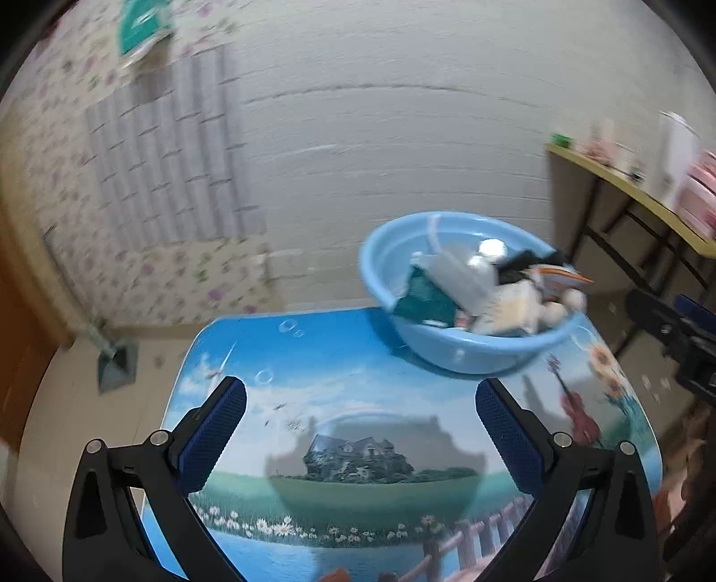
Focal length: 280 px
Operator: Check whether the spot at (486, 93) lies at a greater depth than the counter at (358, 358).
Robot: yes
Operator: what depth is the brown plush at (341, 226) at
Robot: This image doesn't seem to have a brown plush in it.
